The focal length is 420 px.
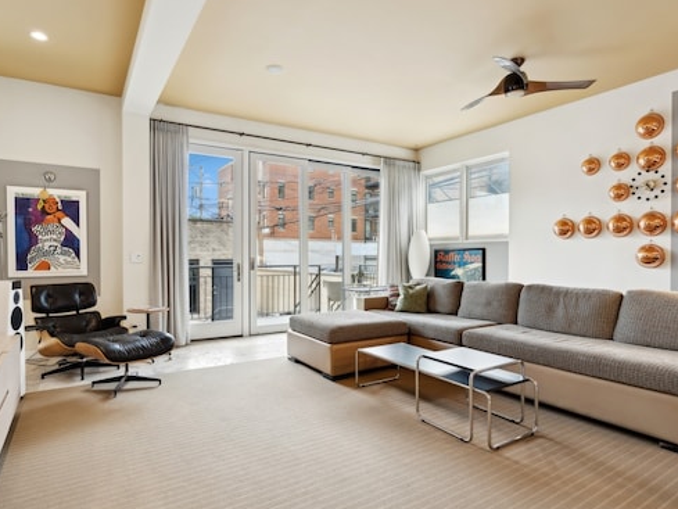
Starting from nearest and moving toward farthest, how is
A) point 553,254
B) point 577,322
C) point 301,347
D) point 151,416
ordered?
point 151,416, point 577,322, point 301,347, point 553,254

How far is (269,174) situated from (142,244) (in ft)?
6.35

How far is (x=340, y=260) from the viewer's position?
645 cm

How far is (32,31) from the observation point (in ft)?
11.0

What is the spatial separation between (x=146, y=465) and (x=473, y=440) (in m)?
1.82

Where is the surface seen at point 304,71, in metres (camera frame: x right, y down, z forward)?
(-0.33, -1.75, 4.04)

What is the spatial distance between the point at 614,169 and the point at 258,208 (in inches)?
165

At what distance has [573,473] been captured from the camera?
2.09 meters

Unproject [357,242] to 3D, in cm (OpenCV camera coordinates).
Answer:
(28, -19, 664)

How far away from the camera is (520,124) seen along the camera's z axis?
5441 mm

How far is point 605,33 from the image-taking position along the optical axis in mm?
3371

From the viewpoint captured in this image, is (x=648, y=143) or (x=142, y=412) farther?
(x=648, y=143)

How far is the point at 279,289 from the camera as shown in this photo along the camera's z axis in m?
6.03

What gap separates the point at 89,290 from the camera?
13.7 feet

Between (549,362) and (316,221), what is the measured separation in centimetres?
394

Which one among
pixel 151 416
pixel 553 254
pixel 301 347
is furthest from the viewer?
pixel 553 254

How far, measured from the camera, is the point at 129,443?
2.41 metres

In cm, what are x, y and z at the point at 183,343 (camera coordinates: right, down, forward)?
(-184, 106, 495)

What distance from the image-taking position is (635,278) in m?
4.36

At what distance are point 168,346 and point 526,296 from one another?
318 centimetres

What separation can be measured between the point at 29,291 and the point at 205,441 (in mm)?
3078

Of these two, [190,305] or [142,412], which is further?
[190,305]

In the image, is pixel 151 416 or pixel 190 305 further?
pixel 190 305
